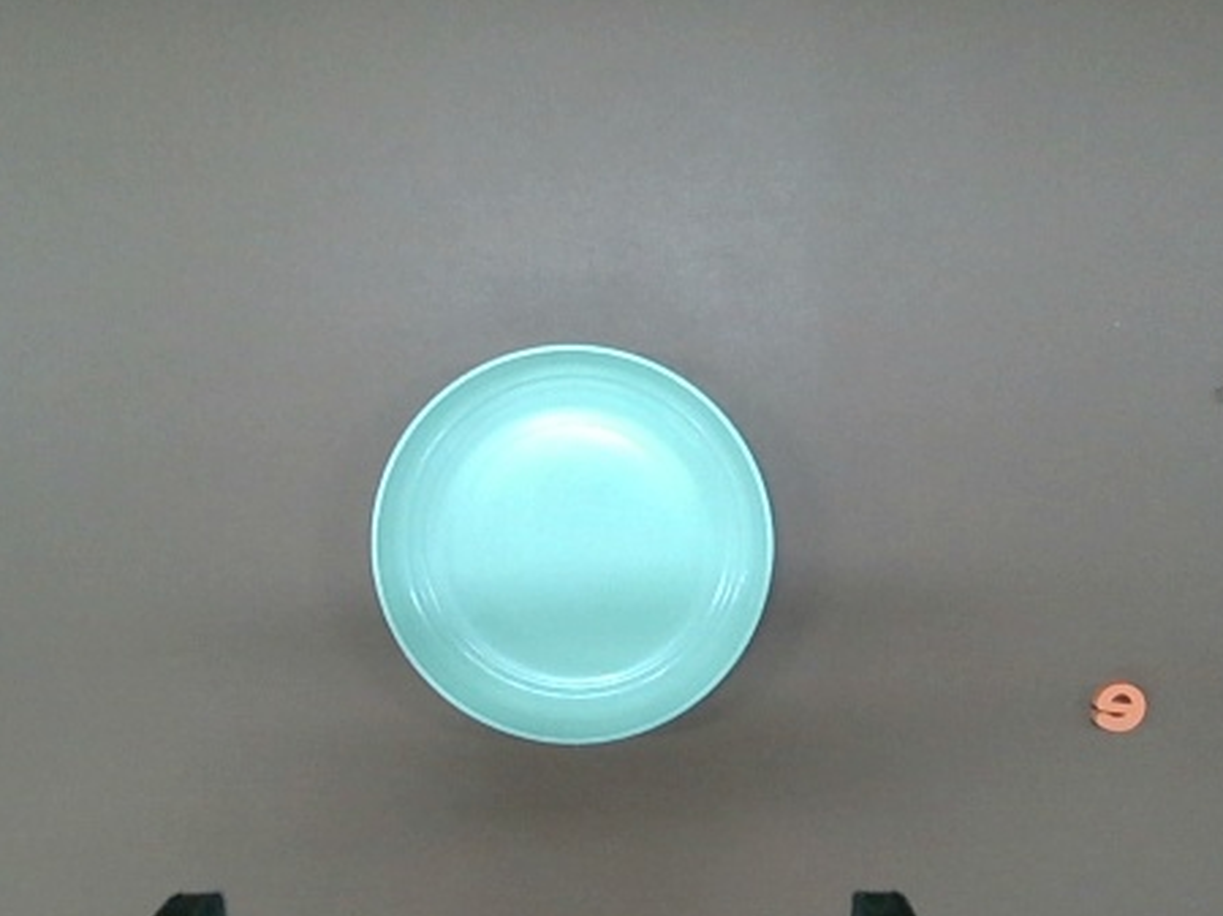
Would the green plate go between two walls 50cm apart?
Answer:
Yes
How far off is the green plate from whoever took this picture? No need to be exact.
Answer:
The depth of the green plate is 53cm.
